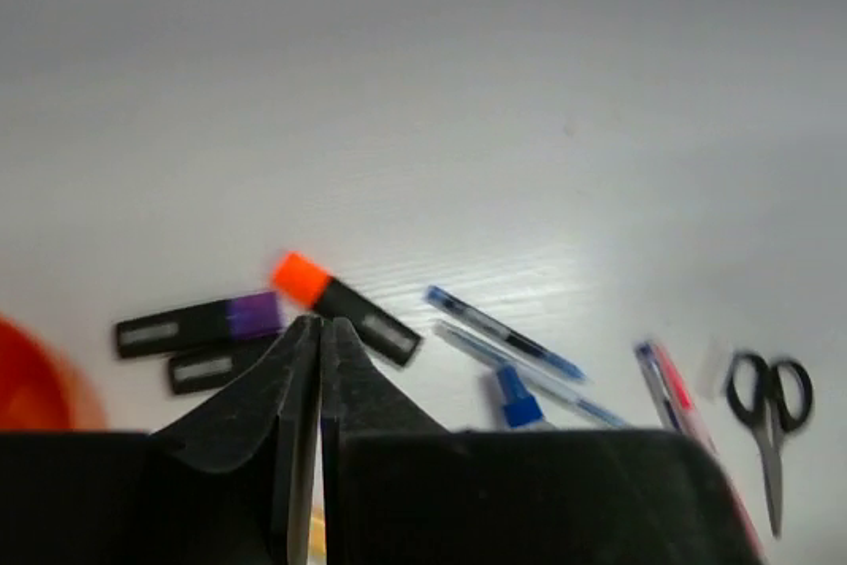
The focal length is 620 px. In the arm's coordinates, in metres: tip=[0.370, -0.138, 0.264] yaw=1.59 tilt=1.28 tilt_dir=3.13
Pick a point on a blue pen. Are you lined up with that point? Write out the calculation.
Blue pen: pixel (436, 297)
Where the gripper would land if it went straight down: (294, 438)
Offset right in the image ≈ 0.093 m
Offset up in the image ≈ 0.091 m
Image right, in the arm's axes = (cos(yaw), sin(yaw)) = (cos(1.59), sin(1.59)) = (-0.019, 1.000)
Image up, in the arm's axes = (-sin(yaw), cos(yaw)) = (-1.000, -0.019)
Move = offset right × image right + offset up × image up = 0.093 × (-0.019, 1.000) + 0.091 × (-1.000, -0.019) = (-0.093, 0.091) m
Target = tip + move = (0.370, -0.138) + (-0.093, 0.091) = (0.277, -0.047) m
Distance to move = √((-0.093)² + 0.091²) = 0.130 m
Lined up (within 0.02 m)? 0.130 ≥ 0.02, so no
